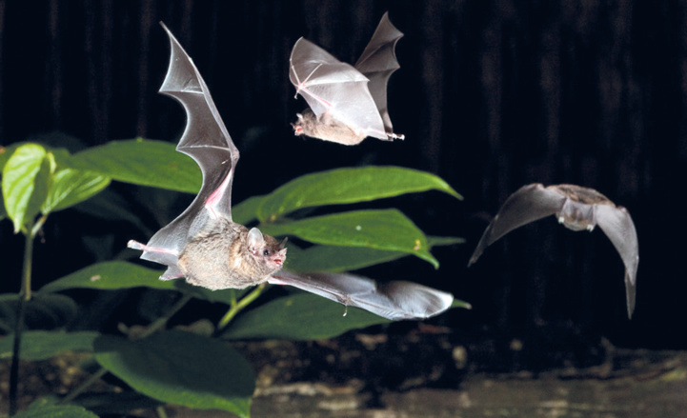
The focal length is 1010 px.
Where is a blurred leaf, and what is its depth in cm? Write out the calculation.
Pixel: (347, 188)
Edges: (263, 199), (440, 178)
Apparent size = sqrt((440 - 263)^2 + (199 - 178)^2) = 178 px
Physical size: about 11.8 cm
Distance = focal length * physical size / apparent size = 1010 * 11.8 / 178 = 67.0 cm
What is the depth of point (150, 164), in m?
0.625
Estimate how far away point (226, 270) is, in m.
0.436
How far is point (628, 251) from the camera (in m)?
0.530
